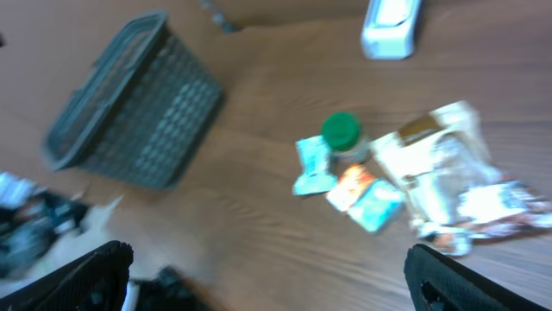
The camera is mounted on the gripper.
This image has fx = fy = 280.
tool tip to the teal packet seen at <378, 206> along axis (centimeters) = 28.6
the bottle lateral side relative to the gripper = right
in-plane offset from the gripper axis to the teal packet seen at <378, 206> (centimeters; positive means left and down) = (-15.8, 17.8)
